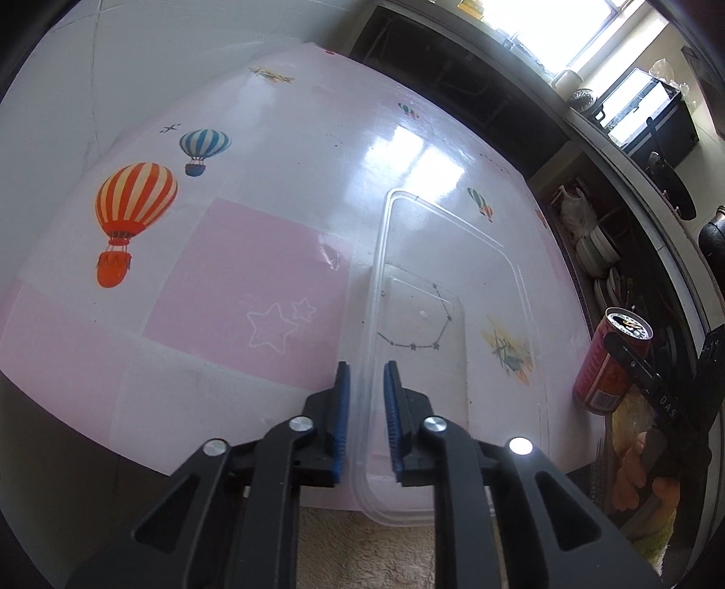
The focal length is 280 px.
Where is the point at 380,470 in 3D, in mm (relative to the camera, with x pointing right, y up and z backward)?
(9, -78, -114)

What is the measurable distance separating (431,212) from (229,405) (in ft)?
0.71

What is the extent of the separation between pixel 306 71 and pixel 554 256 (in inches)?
18.57

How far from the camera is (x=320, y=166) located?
197mm

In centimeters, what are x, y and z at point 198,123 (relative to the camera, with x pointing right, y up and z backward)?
(-13.7, 15.1, -16.4)

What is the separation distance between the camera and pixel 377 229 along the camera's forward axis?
18.9cm

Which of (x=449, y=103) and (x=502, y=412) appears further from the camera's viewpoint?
(x=449, y=103)

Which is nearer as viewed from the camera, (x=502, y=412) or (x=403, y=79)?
(x=502, y=412)

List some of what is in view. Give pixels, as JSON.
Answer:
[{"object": "clear plastic container", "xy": [448, 326]}]

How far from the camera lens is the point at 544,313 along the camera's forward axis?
0.828 ft

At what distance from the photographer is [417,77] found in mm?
1075

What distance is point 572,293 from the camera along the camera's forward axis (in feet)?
1.08

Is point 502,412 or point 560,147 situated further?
point 560,147

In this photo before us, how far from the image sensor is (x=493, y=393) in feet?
0.55

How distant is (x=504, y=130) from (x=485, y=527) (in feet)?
5.30

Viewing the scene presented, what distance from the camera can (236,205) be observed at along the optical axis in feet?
0.48

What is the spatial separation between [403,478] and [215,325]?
9.9 cm

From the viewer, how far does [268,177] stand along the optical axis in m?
0.17
